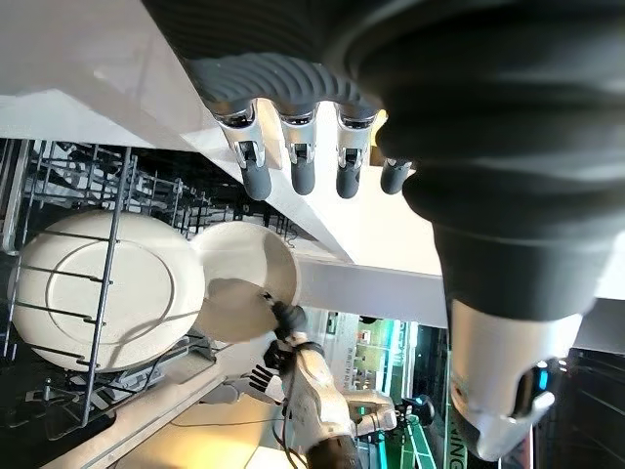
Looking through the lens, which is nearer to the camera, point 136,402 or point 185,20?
point 185,20

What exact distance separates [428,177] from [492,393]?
0.208 feet

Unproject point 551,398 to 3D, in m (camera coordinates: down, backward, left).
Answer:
(0.038, -0.080, -0.060)

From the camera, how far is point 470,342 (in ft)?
0.271

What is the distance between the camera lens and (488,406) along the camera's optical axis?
89mm

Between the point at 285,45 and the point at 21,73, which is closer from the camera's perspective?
the point at 285,45

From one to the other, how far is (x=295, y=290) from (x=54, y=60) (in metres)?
0.411

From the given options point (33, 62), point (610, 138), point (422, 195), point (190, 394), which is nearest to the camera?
point (610, 138)

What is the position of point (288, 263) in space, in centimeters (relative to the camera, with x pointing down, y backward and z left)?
(1.7, -52.8, 5.4)

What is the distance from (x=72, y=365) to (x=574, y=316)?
435 millimetres

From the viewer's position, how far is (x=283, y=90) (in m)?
0.088

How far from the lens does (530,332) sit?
0.230ft

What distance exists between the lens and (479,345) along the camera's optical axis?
0.261 ft

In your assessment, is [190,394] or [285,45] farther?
[190,394]

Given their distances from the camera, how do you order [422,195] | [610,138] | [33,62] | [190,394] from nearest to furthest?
[610,138], [422,195], [33,62], [190,394]

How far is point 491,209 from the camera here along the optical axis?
60 millimetres

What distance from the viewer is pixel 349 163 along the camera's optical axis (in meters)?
0.154

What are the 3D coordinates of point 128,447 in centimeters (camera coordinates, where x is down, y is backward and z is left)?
(27.7, -43.7, 27.4)

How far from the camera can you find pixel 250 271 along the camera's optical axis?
0.529m

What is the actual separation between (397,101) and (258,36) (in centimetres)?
3.6

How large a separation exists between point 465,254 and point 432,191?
17 millimetres

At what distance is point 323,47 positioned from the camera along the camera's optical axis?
0.064 metres

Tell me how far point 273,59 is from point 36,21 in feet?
0.391
